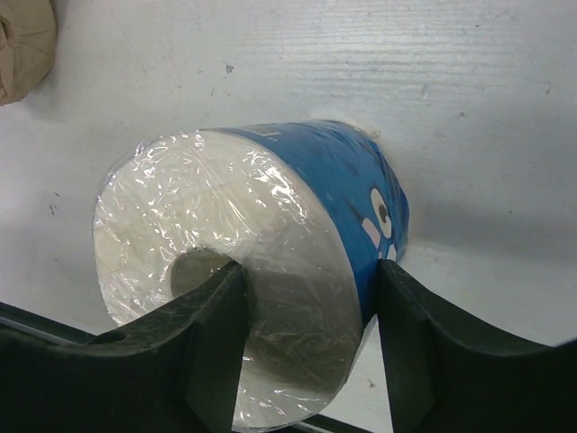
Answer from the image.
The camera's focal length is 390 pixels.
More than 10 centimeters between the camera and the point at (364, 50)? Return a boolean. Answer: True
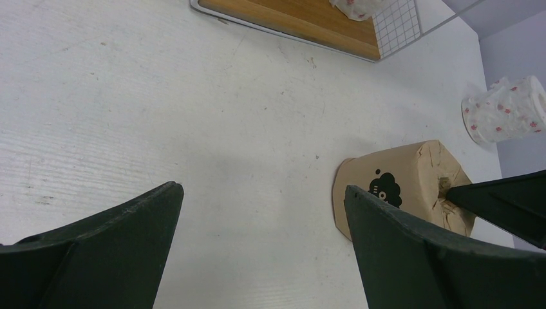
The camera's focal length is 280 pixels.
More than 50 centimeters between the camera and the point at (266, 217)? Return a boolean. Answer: False
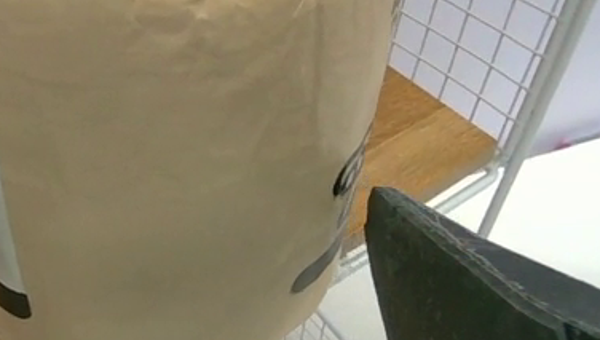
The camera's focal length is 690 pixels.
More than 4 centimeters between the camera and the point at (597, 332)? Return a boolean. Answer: True
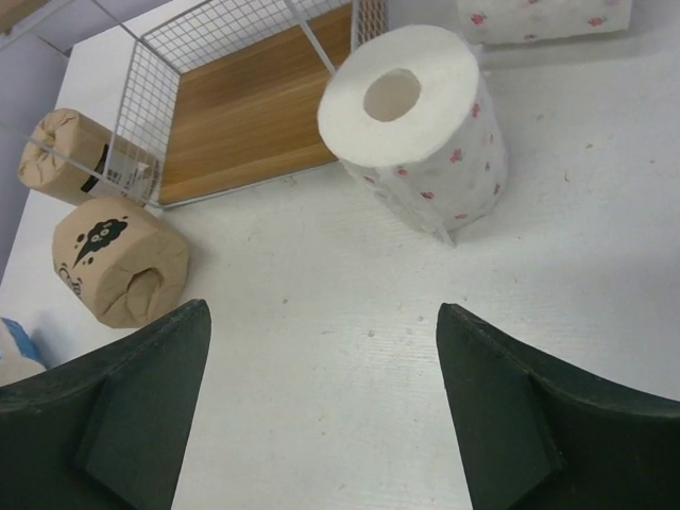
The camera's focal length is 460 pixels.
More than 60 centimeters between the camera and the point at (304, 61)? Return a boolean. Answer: False
